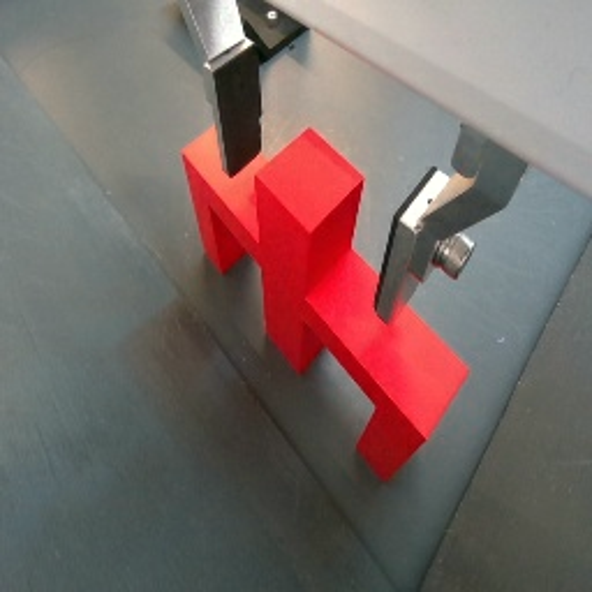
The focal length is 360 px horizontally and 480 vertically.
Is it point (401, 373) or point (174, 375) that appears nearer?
point (401, 373)

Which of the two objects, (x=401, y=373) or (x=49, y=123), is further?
(x=49, y=123)

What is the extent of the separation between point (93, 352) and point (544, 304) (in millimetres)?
262

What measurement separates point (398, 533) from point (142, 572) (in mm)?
125

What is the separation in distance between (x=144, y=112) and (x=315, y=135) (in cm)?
21.5

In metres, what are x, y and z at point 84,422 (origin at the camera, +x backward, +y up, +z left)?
(-0.130, -0.034, 0.074)

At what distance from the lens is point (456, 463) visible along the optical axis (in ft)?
0.632

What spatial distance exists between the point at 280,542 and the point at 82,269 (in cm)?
13.9

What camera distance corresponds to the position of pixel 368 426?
0.167m

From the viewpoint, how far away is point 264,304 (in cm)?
19.7

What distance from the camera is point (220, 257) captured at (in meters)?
0.228

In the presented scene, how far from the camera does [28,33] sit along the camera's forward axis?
13.51 inches

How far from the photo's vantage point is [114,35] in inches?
13.54

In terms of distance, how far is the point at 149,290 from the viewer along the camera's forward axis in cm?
20.3

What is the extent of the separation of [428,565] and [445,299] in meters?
0.118

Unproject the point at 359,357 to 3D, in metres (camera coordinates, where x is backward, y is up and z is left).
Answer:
(-0.143, -0.018, -0.028)

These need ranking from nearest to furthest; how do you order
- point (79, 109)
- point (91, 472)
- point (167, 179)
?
point (91, 472), point (167, 179), point (79, 109)

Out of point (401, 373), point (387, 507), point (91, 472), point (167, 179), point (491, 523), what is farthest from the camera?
point (167, 179)

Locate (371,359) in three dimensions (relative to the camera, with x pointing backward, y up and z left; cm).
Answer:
(-14.2, -1.9, -3.2)

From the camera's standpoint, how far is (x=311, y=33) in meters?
0.349

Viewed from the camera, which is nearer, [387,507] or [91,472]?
[91,472]

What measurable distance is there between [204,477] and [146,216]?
0.165m

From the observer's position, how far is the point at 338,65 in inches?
12.95
